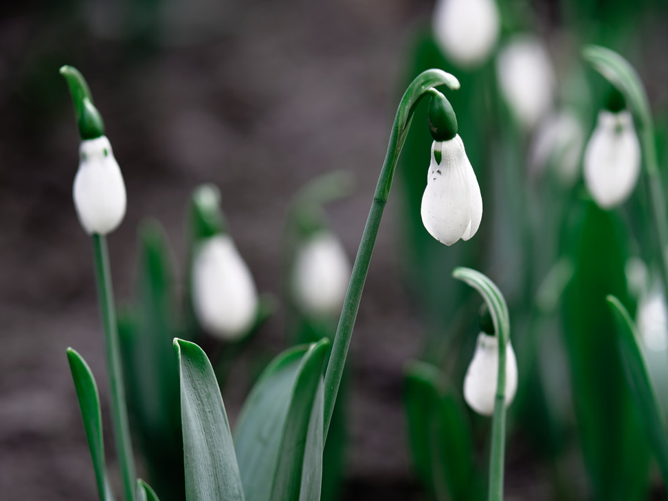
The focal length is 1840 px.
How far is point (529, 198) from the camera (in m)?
0.417
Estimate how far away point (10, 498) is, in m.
0.444
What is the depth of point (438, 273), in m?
0.438
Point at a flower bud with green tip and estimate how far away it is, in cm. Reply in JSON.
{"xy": [449, 181], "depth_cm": 28.1}
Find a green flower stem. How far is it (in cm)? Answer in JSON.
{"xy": [372, 231], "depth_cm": 28.6}
